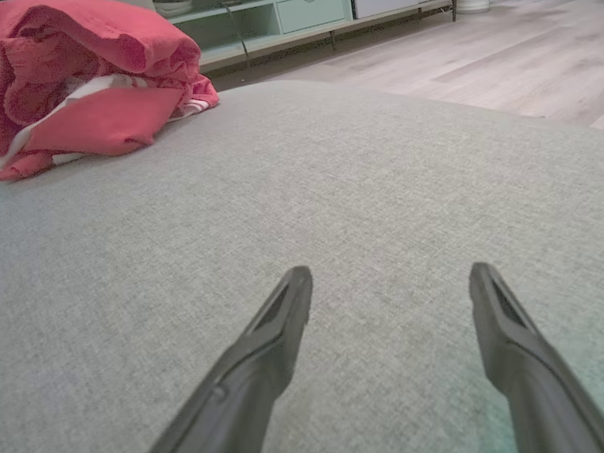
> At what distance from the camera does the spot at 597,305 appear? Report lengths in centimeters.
It's about 10.1 centimeters away.
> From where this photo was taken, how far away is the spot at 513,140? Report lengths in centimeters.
It's 21.1 centimeters away.
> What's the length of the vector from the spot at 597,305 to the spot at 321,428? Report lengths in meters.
Estimated: 0.087 meters.
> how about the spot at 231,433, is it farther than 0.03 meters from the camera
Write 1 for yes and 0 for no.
1
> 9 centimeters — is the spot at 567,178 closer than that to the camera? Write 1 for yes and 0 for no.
0
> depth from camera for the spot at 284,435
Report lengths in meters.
I'd say 0.099 meters.
